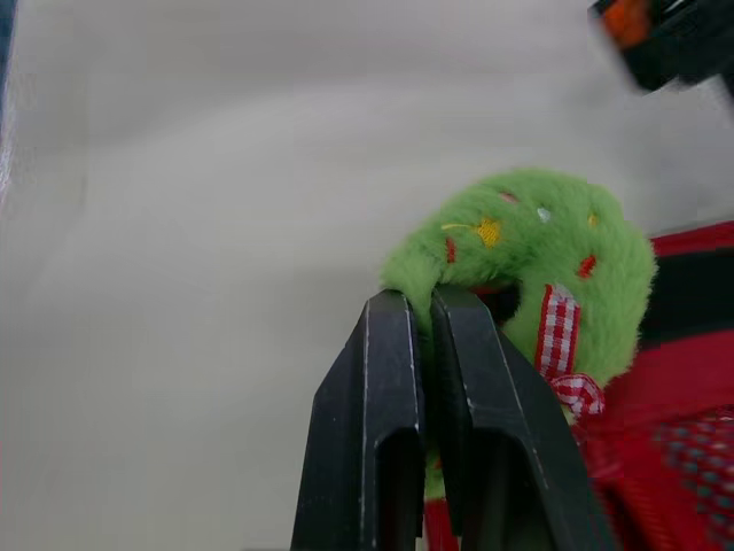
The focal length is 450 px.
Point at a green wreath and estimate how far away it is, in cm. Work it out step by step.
Location: (538, 246)
Opposite edges: (422, 224), (639, 331)
Apparent size = sqrt((639 - 422)^2 + (331 - 224)^2) = 242 px
True size ≈ 5.1 cm
Depth = focal length * true size / apparent size = 450 * 5.1 / 242 = 9.5 cm
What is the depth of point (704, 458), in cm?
9.7
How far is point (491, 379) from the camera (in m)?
0.063
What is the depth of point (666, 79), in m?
0.125
